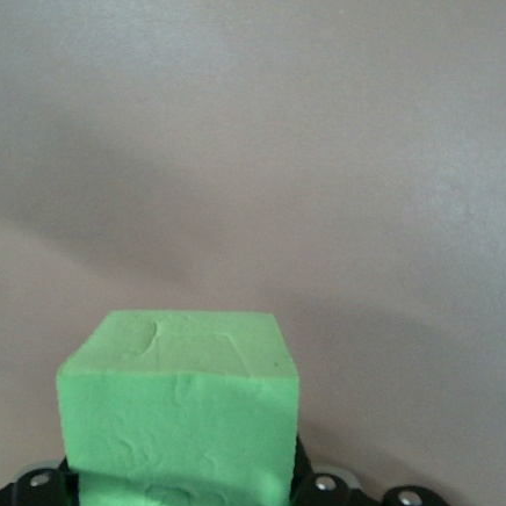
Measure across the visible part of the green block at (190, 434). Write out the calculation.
Actual size ≈ 5.8 cm
Opposite edges: (63, 434), (295, 434)
Size in the image = 295 - 63 = 232 px
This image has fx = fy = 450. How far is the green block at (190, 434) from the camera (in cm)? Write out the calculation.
Depth = focal length * actual size / size in the image = 450 * 5.8 / 232 = 11.2 cm
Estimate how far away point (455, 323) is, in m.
0.290
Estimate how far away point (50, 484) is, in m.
0.112
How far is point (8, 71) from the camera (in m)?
0.276
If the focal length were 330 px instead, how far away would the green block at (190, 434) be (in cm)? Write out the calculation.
Depth = focal length * actual size / size in the image = 330 * 5.8 / 232 = 8.2 cm
